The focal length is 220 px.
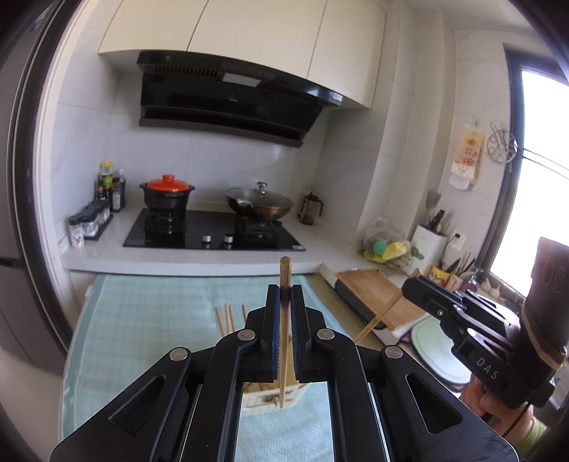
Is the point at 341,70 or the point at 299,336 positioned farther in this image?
the point at 341,70

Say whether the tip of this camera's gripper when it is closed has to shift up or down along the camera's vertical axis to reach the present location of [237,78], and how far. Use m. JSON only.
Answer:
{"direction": "up", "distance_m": 0.681}

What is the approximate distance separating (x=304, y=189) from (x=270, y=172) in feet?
0.841

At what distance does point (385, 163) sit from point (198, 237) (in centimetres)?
90.6

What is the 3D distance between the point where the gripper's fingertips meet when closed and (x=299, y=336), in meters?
0.053

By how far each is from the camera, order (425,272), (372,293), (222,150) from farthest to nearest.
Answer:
(222,150) > (425,272) > (372,293)

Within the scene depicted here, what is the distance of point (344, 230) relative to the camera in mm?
1111

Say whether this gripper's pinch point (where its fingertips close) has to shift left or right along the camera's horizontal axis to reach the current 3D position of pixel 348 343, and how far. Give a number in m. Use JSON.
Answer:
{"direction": "right", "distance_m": 0.025}

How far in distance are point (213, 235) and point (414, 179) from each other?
0.969m

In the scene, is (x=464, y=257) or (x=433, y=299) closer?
(x=433, y=299)

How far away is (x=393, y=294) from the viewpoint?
0.721 metres

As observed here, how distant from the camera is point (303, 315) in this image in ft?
0.299

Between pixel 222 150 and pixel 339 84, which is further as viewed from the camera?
pixel 222 150

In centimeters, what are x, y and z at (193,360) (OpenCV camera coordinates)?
(-3.4, 4.7, 6.9)

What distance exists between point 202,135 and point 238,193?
0.407m

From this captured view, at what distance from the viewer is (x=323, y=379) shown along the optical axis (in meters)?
0.066

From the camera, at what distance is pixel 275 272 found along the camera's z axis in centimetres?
82.0

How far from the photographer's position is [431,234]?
0.832 metres

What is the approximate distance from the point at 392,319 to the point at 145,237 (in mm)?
908

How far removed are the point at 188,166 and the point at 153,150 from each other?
0.221 meters

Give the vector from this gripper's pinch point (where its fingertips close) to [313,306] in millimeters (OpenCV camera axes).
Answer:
(104, 205, 583)

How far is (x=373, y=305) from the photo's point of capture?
0.643 m

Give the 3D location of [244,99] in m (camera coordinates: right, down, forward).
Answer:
(-0.178, -0.627, 0.866)

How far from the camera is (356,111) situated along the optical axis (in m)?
1.000

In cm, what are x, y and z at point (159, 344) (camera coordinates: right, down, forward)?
(-29.7, 26.1, 42.0)

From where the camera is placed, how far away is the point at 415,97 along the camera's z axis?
818 mm

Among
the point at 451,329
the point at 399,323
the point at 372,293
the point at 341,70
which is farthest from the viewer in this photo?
the point at 341,70
